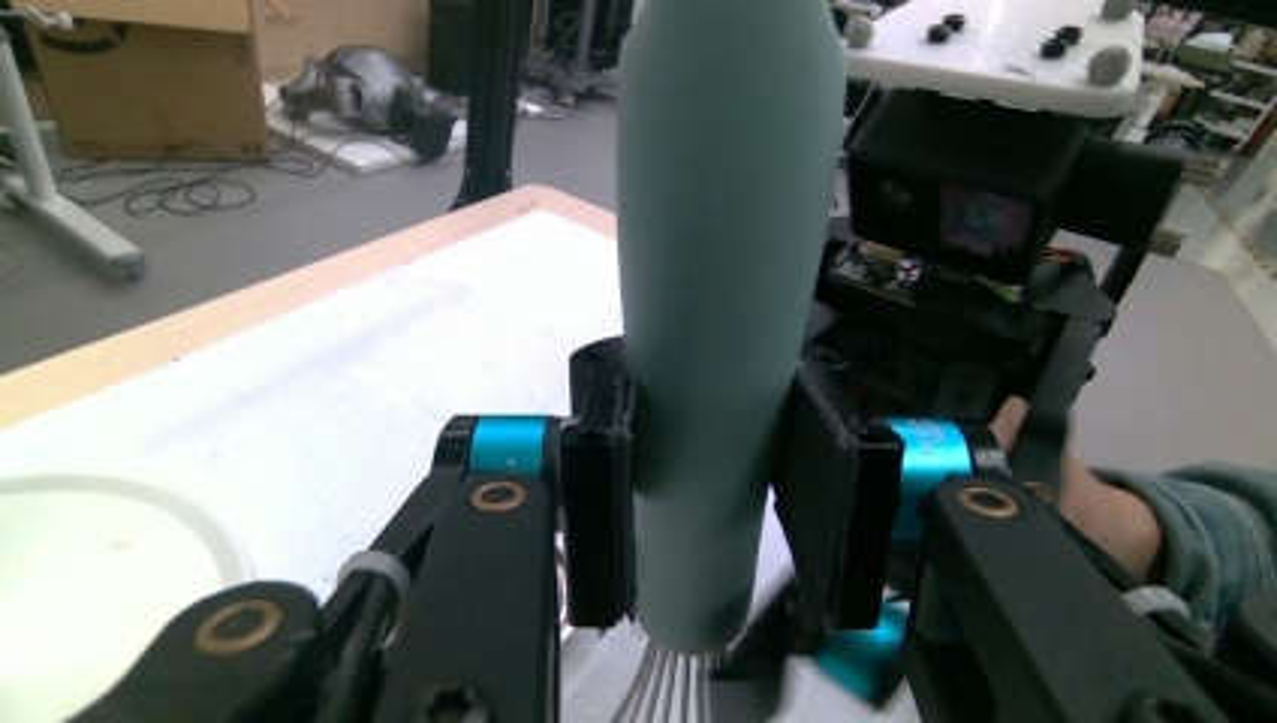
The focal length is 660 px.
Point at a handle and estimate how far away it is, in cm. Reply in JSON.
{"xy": [724, 272], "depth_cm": 7.9}
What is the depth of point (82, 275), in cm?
146.2
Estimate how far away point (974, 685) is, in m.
0.071
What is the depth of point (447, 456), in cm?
8.4
